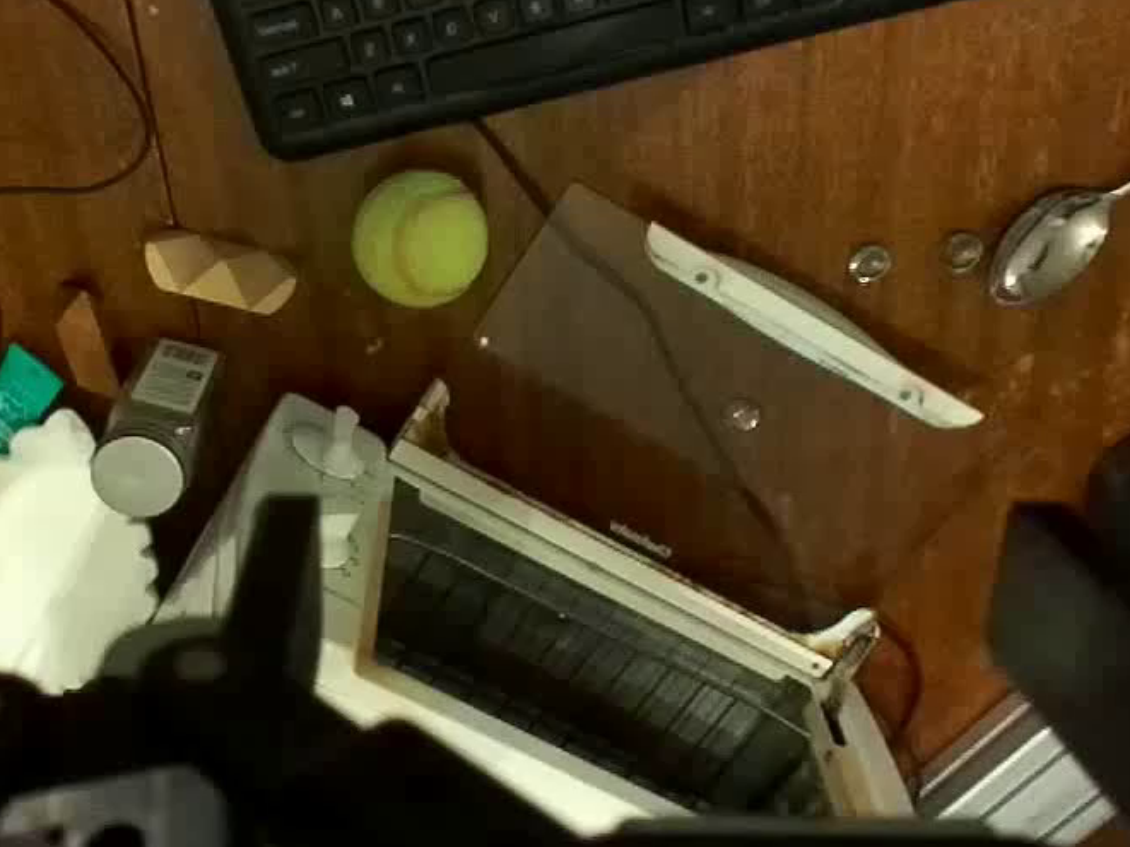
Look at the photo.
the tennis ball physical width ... 6.1 cm
